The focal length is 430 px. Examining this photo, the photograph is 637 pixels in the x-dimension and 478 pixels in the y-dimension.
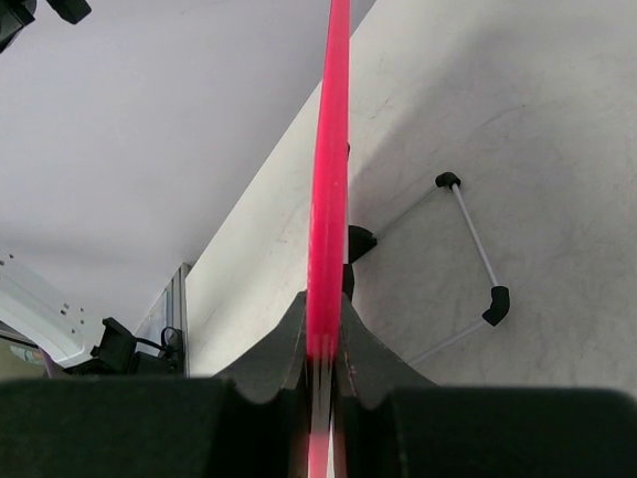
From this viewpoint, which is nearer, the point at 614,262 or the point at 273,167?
the point at 614,262

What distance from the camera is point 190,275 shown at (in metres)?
0.85

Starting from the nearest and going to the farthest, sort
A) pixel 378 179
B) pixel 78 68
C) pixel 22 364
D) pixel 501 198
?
pixel 501 198
pixel 378 179
pixel 78 68
pixel 22 364

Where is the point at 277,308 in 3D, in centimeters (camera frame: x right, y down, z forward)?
(-4.9, 8.4, 51.5)

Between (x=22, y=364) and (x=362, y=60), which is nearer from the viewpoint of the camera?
(x=362, y=60)

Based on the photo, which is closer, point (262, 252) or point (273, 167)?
point (262, 252)

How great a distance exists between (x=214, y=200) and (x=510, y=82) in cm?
62.4

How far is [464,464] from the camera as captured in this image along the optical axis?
0.093ft

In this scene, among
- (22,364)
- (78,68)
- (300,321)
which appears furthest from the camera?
(22,364)

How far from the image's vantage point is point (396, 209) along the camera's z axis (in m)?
0.41

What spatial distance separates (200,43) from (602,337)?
28.54 inches

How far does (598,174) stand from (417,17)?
1.319 feet

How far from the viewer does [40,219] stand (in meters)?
0.80

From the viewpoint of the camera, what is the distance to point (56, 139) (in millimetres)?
743

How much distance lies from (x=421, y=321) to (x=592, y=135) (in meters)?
0.17

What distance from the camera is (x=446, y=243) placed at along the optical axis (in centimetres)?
34.2

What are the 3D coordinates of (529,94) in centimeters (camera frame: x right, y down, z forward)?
(17.0, -11.7, 34.7)

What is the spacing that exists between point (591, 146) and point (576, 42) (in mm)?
107

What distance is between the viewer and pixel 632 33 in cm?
29.8

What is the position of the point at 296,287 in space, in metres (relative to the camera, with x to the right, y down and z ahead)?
(-0.026, 0.057, 0.505)

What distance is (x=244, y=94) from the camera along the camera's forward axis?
0.79 meters

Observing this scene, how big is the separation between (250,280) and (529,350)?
42.6 centimetres

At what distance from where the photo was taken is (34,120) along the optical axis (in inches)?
28.37
